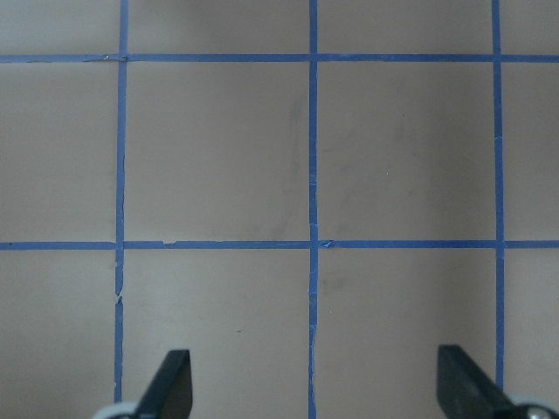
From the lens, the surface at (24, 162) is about 51 cm away.
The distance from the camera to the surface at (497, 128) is 51 cm.
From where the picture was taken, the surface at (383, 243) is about 51 cm away.
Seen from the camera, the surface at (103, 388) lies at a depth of 50 cm.
